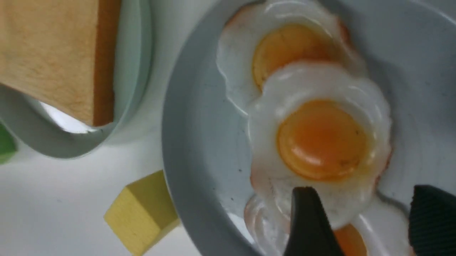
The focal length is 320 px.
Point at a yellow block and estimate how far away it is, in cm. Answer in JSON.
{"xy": [142, 213], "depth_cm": 19.5}
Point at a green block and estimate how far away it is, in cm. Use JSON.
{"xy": [5, 145], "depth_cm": 29.6}
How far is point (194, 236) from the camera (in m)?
0.200
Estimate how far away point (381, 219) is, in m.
0.159
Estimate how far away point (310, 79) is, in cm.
15.8
